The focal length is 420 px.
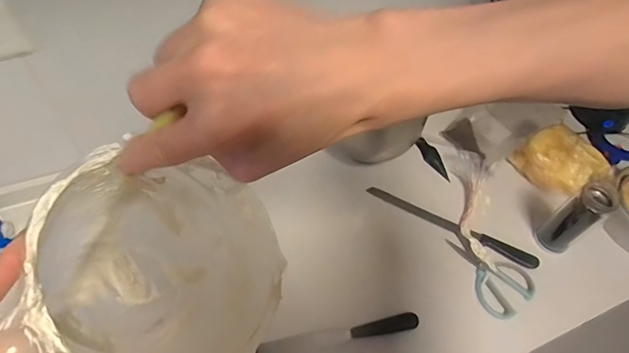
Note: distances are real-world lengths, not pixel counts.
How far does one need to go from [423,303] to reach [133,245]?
25.80 inches

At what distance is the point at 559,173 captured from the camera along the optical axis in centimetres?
94.2

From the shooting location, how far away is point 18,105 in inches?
35.37

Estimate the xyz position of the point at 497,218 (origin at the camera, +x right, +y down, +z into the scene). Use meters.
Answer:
(0.405, 0.092, 0.926)

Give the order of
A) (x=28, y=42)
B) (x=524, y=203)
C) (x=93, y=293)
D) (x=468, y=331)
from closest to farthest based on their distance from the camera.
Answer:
(x=93, y=293)
(x=28, y=42)
(x=468, y=331)
(x=524, y=203)

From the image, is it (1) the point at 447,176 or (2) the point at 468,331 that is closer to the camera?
(2) the point at 468,331

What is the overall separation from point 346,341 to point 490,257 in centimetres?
33.9

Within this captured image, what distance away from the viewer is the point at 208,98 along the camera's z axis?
0.178 meters

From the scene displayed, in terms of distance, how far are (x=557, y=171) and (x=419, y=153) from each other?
0.997ft

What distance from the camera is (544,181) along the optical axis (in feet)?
3.176

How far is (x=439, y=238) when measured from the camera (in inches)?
34.49

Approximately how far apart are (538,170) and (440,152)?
0.735 ft

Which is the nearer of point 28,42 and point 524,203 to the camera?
point 28,42

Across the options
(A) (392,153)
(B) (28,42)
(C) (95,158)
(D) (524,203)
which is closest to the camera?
(C) (95,158)

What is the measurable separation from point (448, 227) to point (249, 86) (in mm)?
775

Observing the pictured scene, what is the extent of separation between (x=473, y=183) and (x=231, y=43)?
0.852m

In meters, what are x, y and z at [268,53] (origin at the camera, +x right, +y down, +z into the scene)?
(-0.021, -0.056, 0.192)

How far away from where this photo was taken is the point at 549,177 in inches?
37.71

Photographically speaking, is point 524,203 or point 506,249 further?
point 524,203

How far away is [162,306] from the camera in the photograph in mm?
333

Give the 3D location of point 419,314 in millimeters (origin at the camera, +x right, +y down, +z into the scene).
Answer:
(207, 273, 830)

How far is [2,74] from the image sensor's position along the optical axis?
0.869 meters

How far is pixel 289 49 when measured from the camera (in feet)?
0.650
